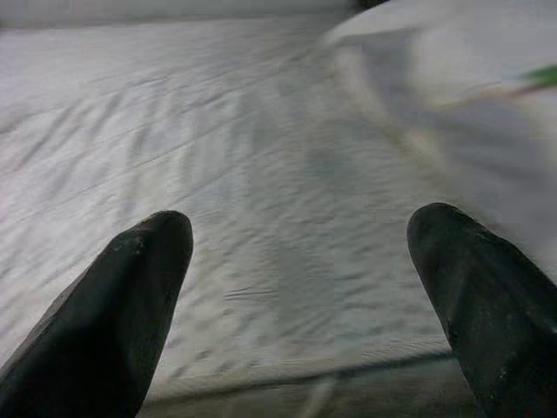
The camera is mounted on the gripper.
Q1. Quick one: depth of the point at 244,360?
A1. 22.9 cm

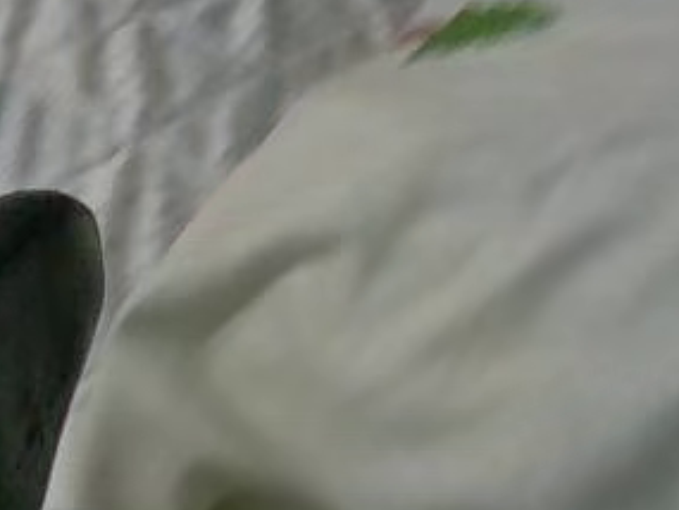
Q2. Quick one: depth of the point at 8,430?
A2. 7.9 cm

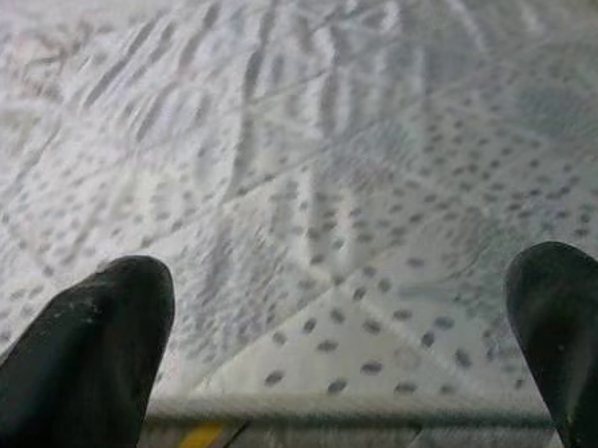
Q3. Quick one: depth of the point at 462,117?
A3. 39.9 cm

